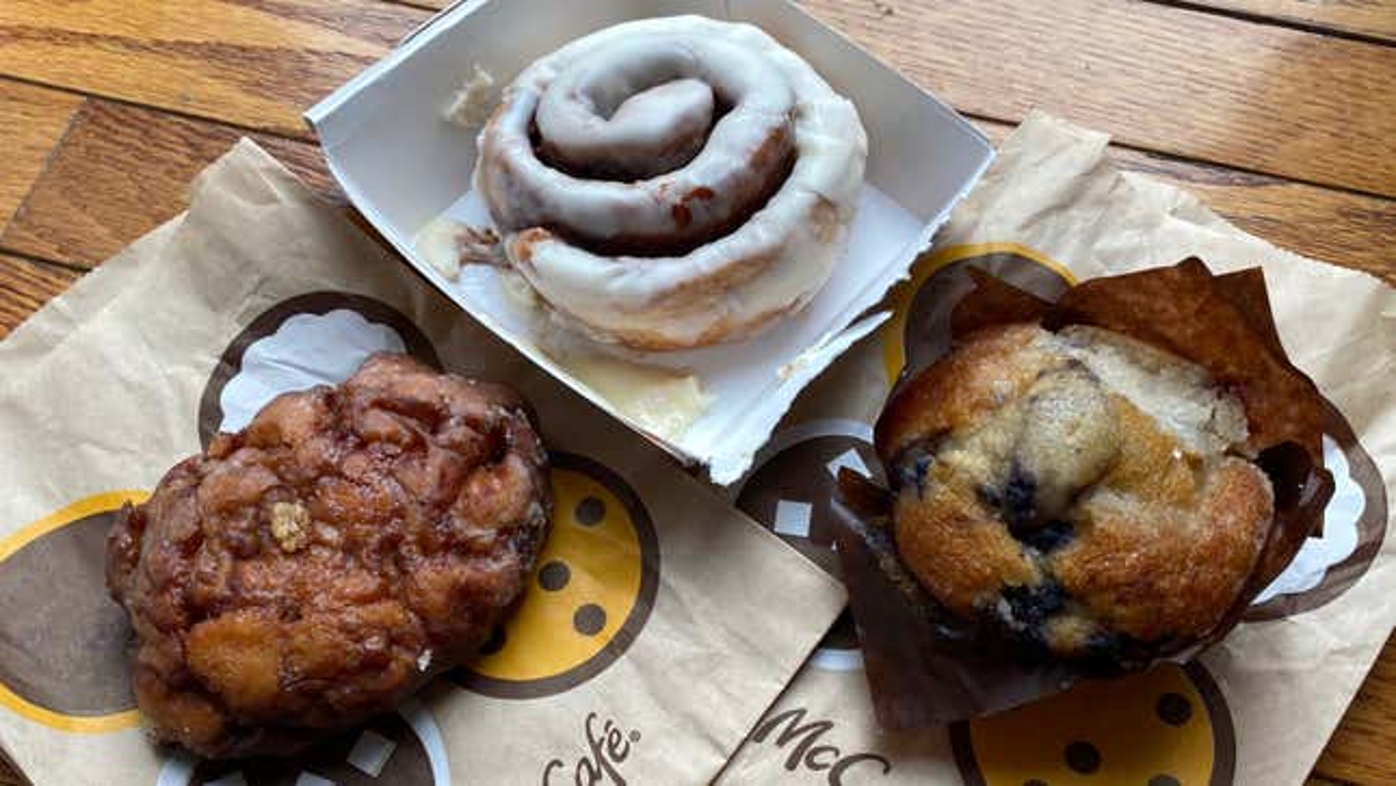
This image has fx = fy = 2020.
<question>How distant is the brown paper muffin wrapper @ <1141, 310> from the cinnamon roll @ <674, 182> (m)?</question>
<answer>0.116</answer>
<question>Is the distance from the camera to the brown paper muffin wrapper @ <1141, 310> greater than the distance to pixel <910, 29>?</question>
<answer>no</answer>
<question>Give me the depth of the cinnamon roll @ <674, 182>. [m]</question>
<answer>0.494</answer>
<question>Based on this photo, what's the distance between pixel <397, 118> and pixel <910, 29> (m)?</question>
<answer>0.146</answer>
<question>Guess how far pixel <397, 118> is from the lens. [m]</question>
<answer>0.527</answer>
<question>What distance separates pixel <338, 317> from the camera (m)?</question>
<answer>0.524</answer>
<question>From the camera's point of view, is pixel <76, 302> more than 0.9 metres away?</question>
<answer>no</answer>
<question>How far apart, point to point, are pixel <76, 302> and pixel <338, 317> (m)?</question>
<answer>0.066</answer>
